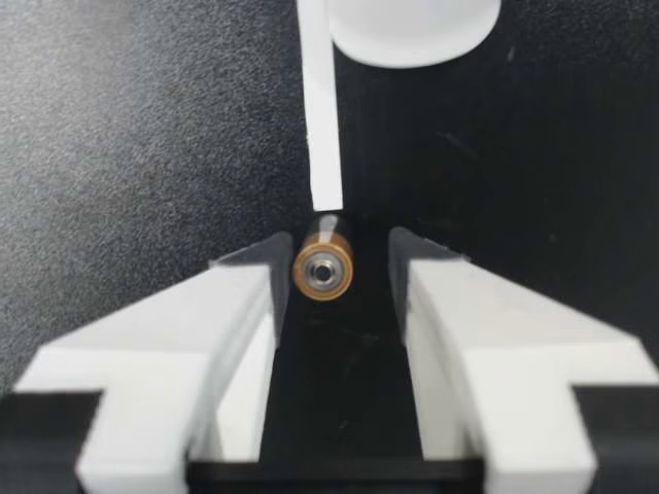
<question>the depth at the surface at <83, 79> in cm?</question>
<answer>19.0</answer>
<question>Is the surface at <486, 268> nearer than 30 cm to the camera or not?</question>
<answer>yes</answer>
<question>Give me the range from the camera to the surface at <610, 272>. Give it in cm.</question>
<answer>19.7</answer>
<question>distance camera the surface at <280, 189>
Give it in cm.</question>
<answer>19.4</answer>
<question>In this picture, how far from the camera is the surface at <109, 19> in cm?</question>
<answer>18.6</answer>
<question>what is distance of the surface at <356, 201> to the camera
Give it in cm.</question>
<answer>19.5</answer>
<question>Is the surface at <14, 57> nearer than 30 cm to the camera or not?</question>
<answer>yes</answer>
